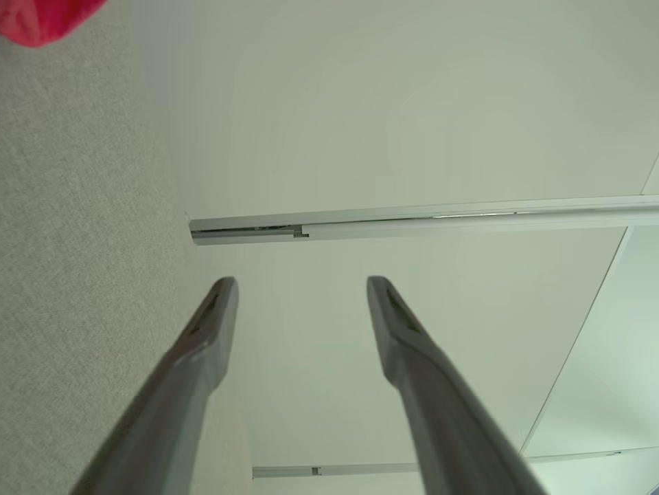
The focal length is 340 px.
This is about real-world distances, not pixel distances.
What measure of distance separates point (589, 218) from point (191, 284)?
0.865 metres

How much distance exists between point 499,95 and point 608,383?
1.068 metres

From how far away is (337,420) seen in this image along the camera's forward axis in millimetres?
1128

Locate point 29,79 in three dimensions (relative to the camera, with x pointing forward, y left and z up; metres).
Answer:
(0.165, 0.157, 0.088)

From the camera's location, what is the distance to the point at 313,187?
28.75 inches

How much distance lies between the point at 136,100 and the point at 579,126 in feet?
2.617

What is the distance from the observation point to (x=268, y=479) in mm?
1258

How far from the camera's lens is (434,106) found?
667 mm

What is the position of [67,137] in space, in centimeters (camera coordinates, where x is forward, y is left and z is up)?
(19.0, 15.6, 6.6)

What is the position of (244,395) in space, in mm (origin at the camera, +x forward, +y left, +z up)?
(1031, 268, -470)

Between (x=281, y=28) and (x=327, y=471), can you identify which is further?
(x=327, y=471)

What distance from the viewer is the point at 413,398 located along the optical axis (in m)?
0.072

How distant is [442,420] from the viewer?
64mm

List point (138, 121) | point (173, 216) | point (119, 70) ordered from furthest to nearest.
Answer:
point (173, 216), point (138, 121), point (119, 70)

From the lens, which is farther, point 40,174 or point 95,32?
point 95,32

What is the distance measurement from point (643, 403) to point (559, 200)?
3.311 ft

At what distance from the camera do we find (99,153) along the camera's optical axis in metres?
0.222

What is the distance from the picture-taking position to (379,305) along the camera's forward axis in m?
0.095

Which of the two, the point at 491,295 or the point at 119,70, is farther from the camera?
the point at 491,295

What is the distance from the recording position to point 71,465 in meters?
0.164

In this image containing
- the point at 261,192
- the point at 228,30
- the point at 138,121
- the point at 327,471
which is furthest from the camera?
the point at 327,471

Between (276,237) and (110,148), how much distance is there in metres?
0.547

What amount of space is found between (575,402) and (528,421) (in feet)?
0.556
